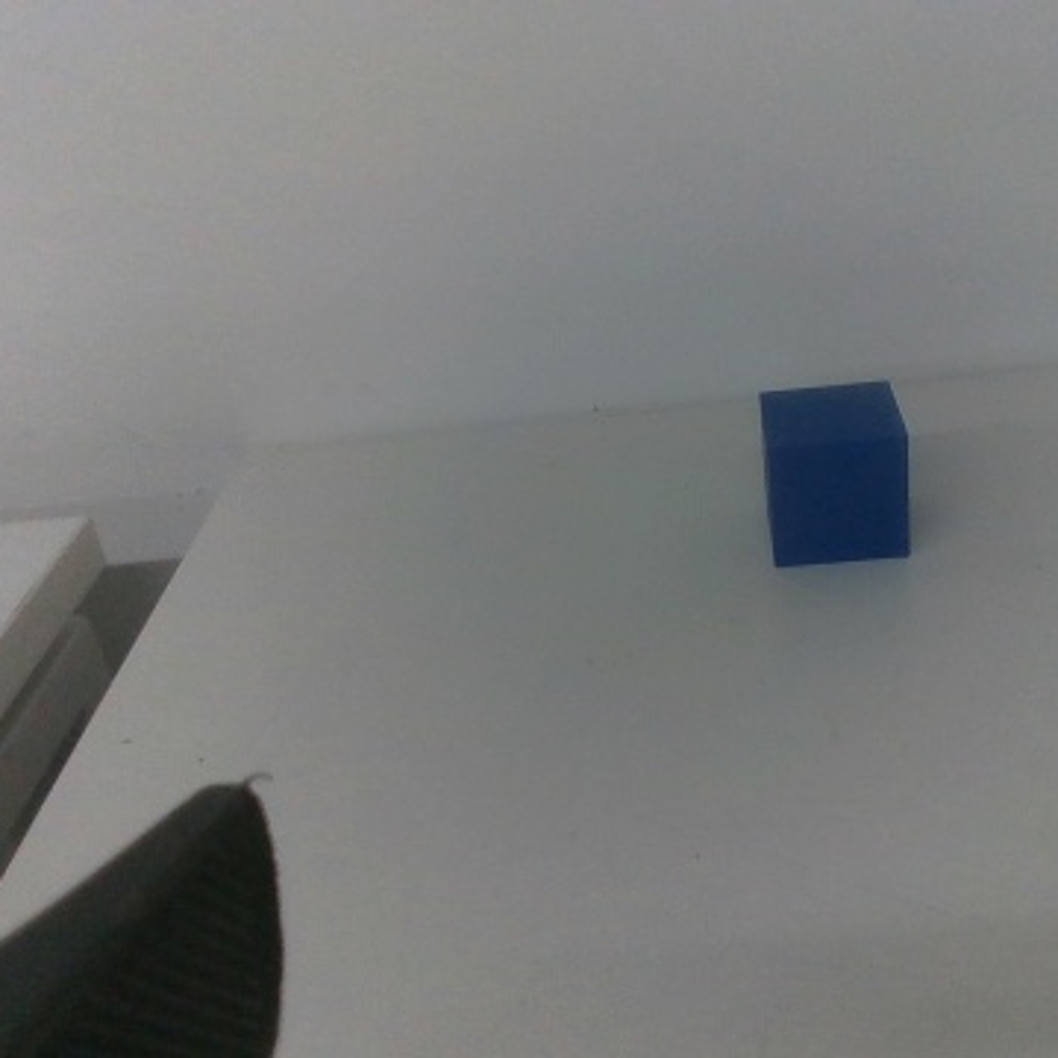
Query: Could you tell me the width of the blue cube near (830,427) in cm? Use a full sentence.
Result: To fit around the blue cube near (830,427), the fingers should spread 5.0 cm.
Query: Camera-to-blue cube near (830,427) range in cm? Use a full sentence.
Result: Looking through the camera, the blue cube near (830,427) is about 49.2 cm away.
